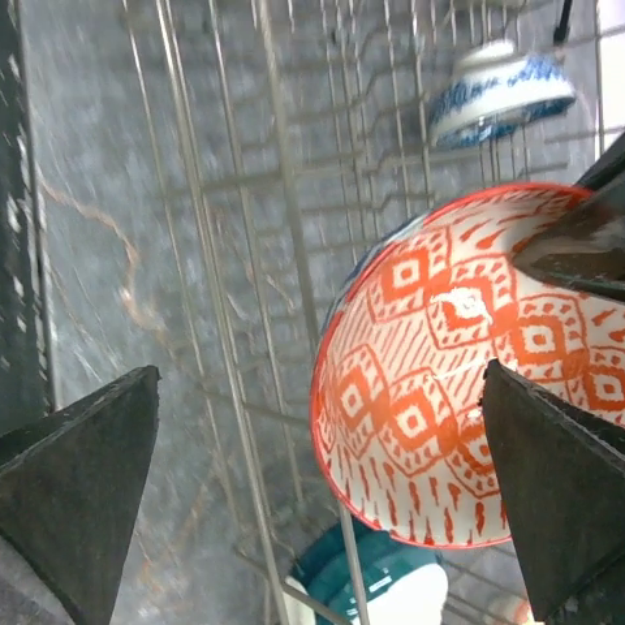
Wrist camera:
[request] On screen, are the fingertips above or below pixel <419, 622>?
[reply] Above.
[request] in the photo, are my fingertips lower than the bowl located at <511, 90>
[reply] Yes.
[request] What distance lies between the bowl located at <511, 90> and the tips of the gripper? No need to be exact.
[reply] About 0.33 m.
